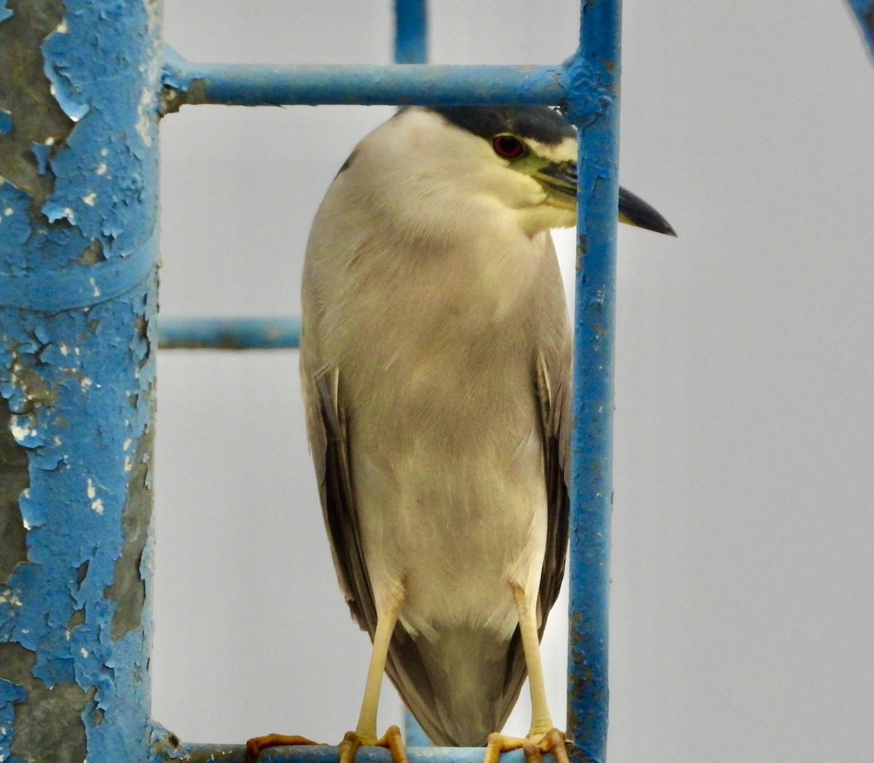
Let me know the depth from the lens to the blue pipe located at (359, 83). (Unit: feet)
3.1 ft

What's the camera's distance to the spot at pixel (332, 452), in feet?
4.6 ft

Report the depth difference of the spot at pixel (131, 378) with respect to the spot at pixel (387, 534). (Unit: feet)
-1.5 ft

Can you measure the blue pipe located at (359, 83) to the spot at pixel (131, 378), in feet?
0.7 ft

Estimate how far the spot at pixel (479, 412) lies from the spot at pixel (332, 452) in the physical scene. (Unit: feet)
0.5 ft

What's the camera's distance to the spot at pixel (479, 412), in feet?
4.4 ft

